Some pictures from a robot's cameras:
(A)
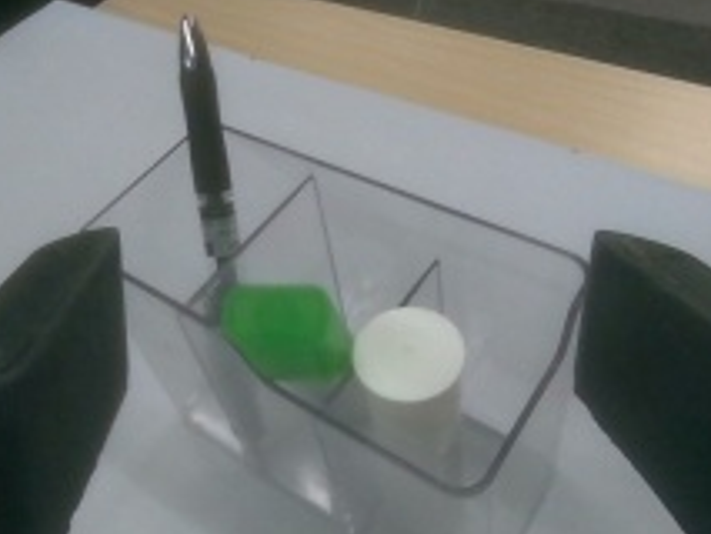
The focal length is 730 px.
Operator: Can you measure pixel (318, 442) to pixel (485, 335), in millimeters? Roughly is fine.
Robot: 60mm.
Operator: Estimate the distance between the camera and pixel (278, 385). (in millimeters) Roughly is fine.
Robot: 181mm.
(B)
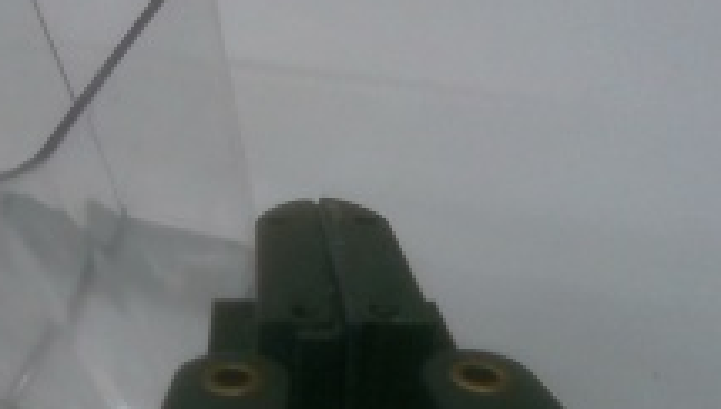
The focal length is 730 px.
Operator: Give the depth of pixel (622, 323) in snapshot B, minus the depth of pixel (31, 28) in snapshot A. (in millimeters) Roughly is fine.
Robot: -328mm.
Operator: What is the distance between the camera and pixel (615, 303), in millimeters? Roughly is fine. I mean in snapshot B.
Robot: 172mm.
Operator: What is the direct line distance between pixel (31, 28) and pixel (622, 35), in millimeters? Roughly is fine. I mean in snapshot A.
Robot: 1321mm.
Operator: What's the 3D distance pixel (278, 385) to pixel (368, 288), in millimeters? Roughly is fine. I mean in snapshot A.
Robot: 63mm.
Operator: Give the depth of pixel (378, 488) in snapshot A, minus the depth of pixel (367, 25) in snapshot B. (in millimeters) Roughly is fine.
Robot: -60mm.
